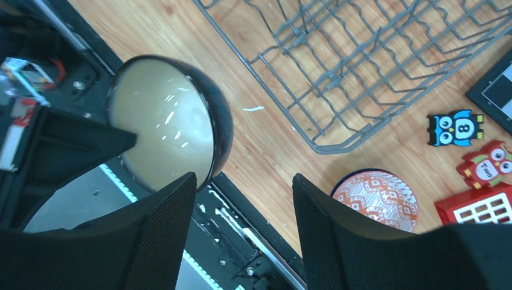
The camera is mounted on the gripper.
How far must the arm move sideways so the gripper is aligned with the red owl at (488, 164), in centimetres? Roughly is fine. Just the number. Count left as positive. -35
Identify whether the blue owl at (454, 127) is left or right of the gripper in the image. right
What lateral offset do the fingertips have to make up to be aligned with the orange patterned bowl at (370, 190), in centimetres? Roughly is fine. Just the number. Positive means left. -18
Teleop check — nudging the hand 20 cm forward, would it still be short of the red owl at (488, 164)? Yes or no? No.
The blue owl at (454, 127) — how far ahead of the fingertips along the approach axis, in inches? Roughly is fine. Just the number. 7
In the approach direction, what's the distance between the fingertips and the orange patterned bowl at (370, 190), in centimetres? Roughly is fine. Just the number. 12
